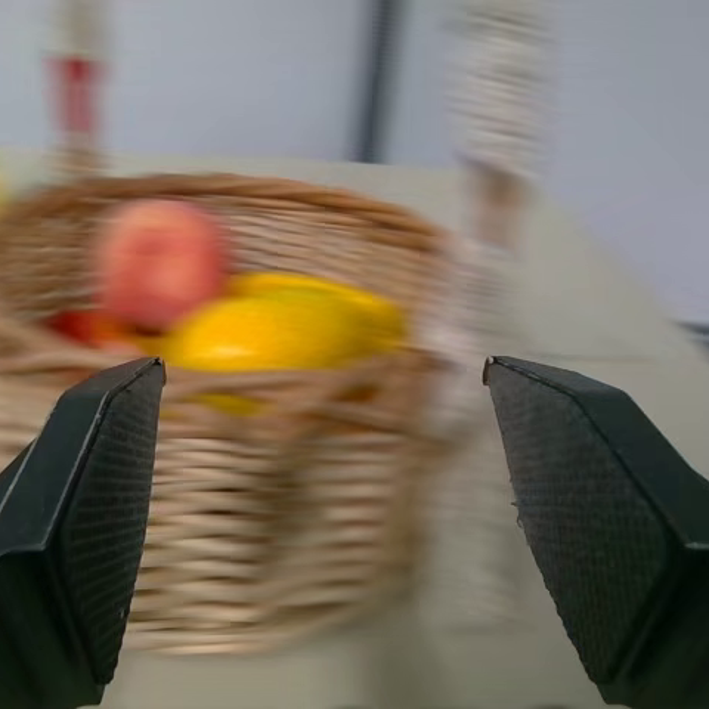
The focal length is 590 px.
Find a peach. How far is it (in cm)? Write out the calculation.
Position in the image: (161, 254)
Endpoints: (95, 265), (228, 265)
Apparent size = 228 - 95 = 133 px
Actual size ≈ 5.8 cm
Distance from the camera = focal length * actual size / apparent size = 590 * 5.8 / 133 = 25.7 cm
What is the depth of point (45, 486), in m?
0.06
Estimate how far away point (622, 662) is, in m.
0.07
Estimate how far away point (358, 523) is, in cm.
16.7
